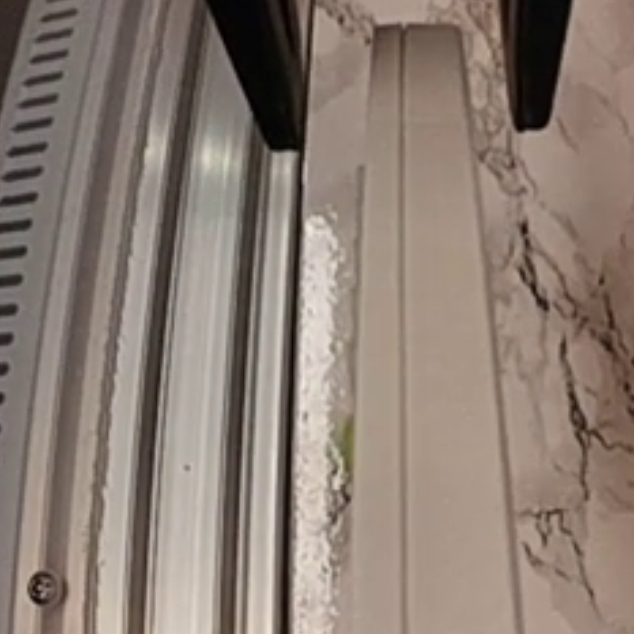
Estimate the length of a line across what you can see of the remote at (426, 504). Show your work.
Physical span ≈ 1.5 cm
Edge pixels: (353, 505), (511, 504)
Span in pixels = √((511 − 353)² + (505 − 504)²) = 158 px
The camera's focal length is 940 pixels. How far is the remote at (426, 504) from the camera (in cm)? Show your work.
Depth = focal length × physical span / span in pixels = 940 × 1.5 / 158 = 8.9 cm
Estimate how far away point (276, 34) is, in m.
0.13
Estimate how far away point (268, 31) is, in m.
0.12
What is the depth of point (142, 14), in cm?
34.7
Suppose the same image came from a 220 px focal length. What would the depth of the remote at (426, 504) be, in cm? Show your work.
Depth = focal length × physical span / span in pixels = 220 × 1.5 / 158 = 2.1 cm
